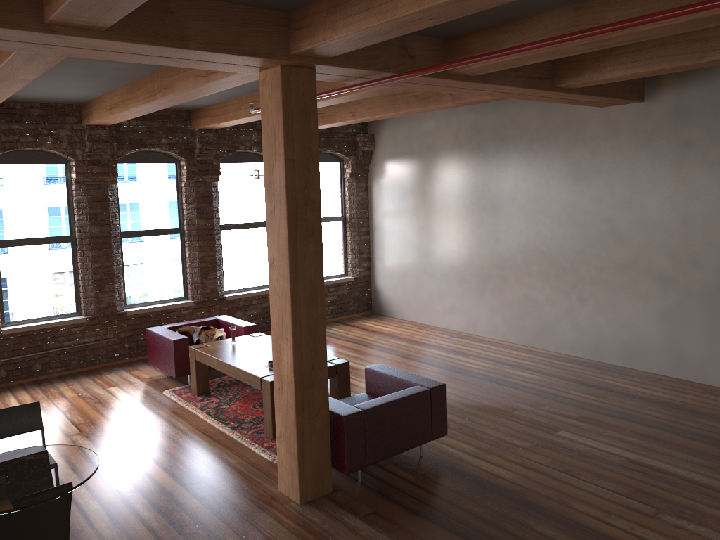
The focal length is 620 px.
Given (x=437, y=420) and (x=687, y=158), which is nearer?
(x=437, y=420)

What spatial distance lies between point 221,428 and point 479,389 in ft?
9.12

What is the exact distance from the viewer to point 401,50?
4.67m

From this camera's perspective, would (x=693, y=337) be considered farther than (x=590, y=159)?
No

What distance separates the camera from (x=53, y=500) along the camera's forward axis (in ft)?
9.48

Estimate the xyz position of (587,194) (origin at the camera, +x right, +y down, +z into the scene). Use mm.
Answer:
(2783, -573, 7621)

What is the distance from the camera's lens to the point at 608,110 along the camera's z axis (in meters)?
7.31

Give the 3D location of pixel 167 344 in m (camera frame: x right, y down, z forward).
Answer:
(-2.21, 1.18, 7.16)

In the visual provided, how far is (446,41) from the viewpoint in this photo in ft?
16.2

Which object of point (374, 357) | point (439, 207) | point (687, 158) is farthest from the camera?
point (439, 207)

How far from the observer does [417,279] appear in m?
10.1

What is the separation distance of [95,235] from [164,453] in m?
3.70

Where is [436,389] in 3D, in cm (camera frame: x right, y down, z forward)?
(63, 121, 510)

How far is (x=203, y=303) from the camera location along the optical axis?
356 inches

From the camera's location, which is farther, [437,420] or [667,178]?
[667,178]

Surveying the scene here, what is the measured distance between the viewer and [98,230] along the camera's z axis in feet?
26.5

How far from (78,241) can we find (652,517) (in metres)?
7.02

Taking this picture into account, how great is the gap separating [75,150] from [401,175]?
4.86 metres

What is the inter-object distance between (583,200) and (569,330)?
5.51 ft

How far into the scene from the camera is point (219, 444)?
18.3 feet

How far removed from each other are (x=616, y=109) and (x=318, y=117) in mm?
3926

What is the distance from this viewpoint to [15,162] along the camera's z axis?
25.0ft

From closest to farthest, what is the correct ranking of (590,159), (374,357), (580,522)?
(580,522)
(590,159)
(374,357)
